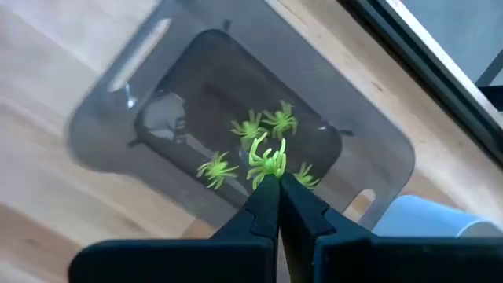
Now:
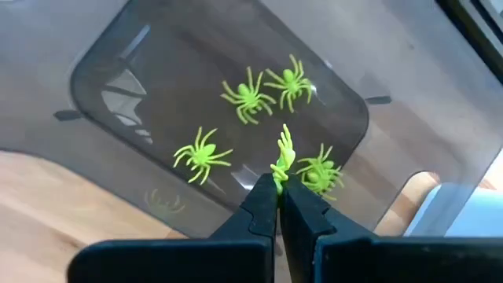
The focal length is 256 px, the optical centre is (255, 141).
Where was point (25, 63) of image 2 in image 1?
[109, 110]
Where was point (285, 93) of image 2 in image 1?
[277, 127]
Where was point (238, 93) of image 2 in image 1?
[243, 128]
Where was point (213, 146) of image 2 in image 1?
[225, 163]
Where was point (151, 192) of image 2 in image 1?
[183, 193]
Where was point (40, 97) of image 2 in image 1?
[117, 130]
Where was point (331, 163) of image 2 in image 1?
[310, 178]
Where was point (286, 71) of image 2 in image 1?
[277, 112]
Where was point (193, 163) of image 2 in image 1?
[211, 175]
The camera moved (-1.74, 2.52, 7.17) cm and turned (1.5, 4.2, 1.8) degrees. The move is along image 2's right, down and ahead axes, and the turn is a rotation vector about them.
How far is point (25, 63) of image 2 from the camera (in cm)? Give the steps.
Same point in image 1: (109, 110)
Lens distortion: small
Without the rotation = (109, 110) rotated by (-1.5, -4.2, -1.8) degrees = (83, 121)
Shift in x = 83 - 25 = 58 px
Pixels from centre = 83 - 255 = -172 px
Depth = (focal length * move right - pixels from centre * move ahead) / shift = (256 * (-1.74) - (-172) * 7.17) / 58 = (-445.44 - (-1233.24)) / 58 = 787.8 / 58 = 13.6 cm
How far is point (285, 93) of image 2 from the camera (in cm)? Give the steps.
Same point in image 1: (277, 127)
Lens distortion: small
Without the rotation = (277, 127) rotated by (-1.5, -4.2, -1.8) degrees = (258, 133)
Shift in y = 133 - 93 = 40 px
Pixels from centre = 133 - 141 = -8 px
Depth = (focal length * move down - pixels from centre * move ahead) / shift = (256 * 2.52 - (-8) * 7.17) / 40 = (645.12 - (-57.36)) / 40 = 702.48 / 40 = 17.6 cm
